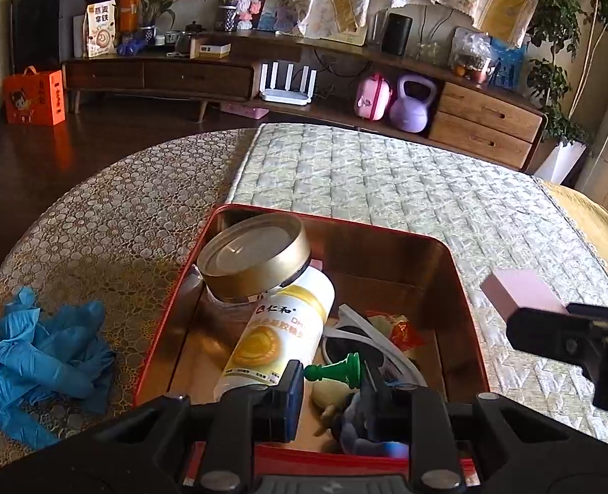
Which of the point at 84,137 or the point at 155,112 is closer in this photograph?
the point at 84,137

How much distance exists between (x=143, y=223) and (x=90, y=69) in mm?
1864

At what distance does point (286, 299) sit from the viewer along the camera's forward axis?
0.23 m

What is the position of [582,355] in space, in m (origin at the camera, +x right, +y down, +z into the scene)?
(0.079, 0.029, 0.082)

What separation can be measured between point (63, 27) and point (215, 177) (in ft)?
6.49

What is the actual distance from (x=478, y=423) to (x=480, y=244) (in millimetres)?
367

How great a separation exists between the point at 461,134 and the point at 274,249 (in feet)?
5.23

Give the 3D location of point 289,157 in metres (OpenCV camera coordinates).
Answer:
(-0.020, -0.117, 0.484)

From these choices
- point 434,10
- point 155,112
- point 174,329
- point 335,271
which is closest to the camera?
point 174,329

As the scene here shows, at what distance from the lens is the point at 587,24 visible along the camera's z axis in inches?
46.13

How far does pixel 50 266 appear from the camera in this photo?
290 millimetres

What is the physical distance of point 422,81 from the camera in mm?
1509

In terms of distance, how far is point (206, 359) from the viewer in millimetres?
237

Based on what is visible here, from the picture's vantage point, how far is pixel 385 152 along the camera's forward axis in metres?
0.55

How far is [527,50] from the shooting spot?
1.47 metres

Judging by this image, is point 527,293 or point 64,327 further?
point 64,327

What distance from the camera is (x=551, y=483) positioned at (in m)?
0.05
